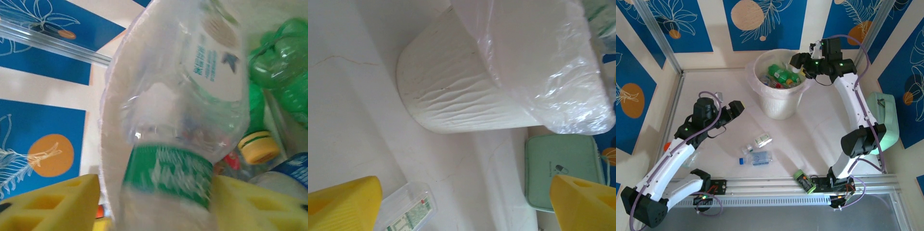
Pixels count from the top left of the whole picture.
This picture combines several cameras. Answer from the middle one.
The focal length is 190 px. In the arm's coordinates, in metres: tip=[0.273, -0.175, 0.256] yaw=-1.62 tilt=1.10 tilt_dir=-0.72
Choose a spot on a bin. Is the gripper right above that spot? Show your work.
Bin: pixel (452, 96)
Going straight down, the gripper lands at: (321, 183)
Gap right in the picture ~ 0.103 m
Gap up in the picture ~ 0.116 m
Picture right, in the arm's axes = (cos(yaw), sin(yaw)) = (cos(-1.62), sin(-1.62)) = (-0.049, -0.999)
Picture up, in the arm's axes = (-sin(yaw), cos(yaw)) = (0.999, -0.049)
Move = gap right * picture right + gap up * picture up = 0.103 * (-0.049, -0.999) + 0.116 * (0.999, -0.049) = (0.111, -0.109) m
New position = tip + move = (0.273, -0.175) + (0.111, -0.109) = (0.384, -0.284) m
Length of the move = sqrt(0.111**2 + (-0.109)**2) = 0.156 m
Lined up (within 0.02 m)? 0.156 >= 0.02, so no
